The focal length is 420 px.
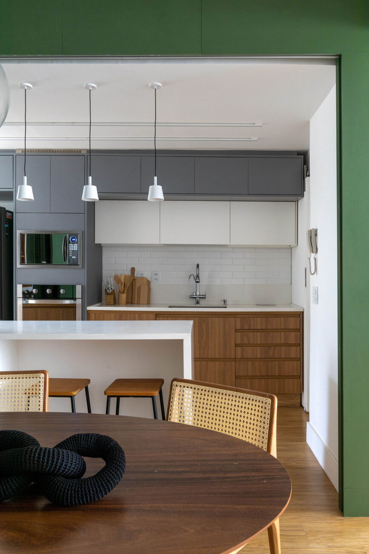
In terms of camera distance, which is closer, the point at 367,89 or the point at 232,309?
the point at 367,89

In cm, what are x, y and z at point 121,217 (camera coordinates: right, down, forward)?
(-72, -68, 480)

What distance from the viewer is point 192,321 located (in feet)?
10.1

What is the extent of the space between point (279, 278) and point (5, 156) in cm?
336

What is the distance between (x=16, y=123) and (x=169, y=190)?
1592mm

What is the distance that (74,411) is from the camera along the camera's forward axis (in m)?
2.56

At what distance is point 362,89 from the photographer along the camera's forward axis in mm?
2285

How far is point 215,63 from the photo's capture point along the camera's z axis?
231 centimetres

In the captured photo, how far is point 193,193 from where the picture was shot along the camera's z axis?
4523 mm

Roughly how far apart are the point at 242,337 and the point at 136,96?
256 cm

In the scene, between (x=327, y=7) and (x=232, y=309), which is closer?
(x=327, y=7)

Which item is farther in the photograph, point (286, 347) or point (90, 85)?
point (286, 347)

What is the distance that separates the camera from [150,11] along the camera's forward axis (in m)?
2.27

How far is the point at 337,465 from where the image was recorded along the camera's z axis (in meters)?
2.57

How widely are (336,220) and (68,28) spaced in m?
1.92

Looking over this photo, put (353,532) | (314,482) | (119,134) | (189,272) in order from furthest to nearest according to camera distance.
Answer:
(189,272)
(119,134)
(314,482)
(353,532)

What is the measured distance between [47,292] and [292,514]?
10.3ft

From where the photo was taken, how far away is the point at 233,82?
2889mm

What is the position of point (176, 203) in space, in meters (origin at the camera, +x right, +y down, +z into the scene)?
(-0.09, -0.83, 4.76)

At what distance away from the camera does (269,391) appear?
4.36 metres

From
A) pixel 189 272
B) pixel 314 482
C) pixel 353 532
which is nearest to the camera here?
pixel 353 532

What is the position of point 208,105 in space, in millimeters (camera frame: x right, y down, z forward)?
(187, -1343, 3336)

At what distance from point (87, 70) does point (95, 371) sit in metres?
1.98
